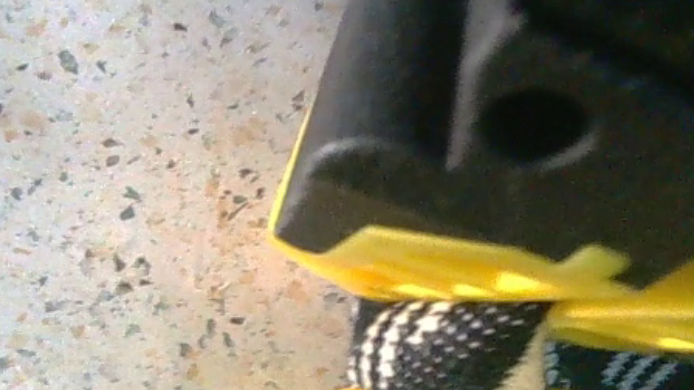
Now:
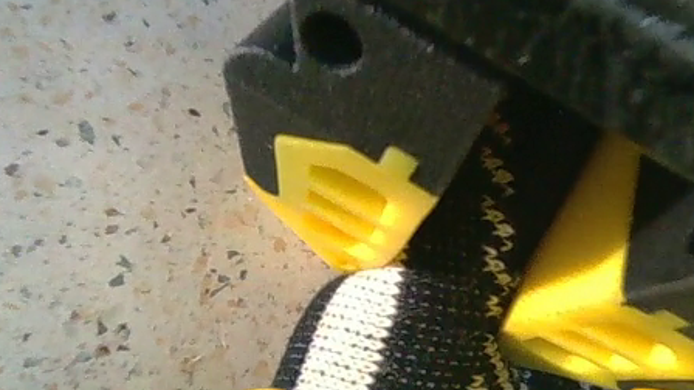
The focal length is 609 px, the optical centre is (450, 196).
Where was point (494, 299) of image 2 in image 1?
moved
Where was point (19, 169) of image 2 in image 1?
[4, 108]
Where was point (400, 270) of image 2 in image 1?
moved
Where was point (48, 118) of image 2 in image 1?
[26, 51]
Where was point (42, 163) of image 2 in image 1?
[27, 99]
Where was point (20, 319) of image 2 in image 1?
[34, 263]
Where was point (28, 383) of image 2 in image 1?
[54, 327]
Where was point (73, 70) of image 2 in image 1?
out of view
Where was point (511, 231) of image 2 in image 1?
moved
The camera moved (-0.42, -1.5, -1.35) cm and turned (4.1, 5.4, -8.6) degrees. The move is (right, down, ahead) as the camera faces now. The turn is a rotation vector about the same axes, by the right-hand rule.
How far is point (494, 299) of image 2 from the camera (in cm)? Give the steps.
Match in image 1: it moved, so can't triangulate
Estimated depth ≈ 9.9 cm
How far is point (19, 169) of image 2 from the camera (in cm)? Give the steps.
Match in image 1: (4, 108)
Lens distortion: small
With the camera's turn undone = (4, 108) rotated by (-4.1, -5.4, 8.6) degrees = (-68, 73)
Shift in y = 73 − 169 = -96 px
Pixels from centre = 73 − 196 = -123 px
Depth = (focal length × move down − pixels from centre × move ahead) ÷ shift = (609 × (-1.5) − (-123) × (-1.35)) ÷ (-96) = (-913.5 − 166.05) ÷ (-96) = -1079.55 ÷ (-96) = 11.2 cm
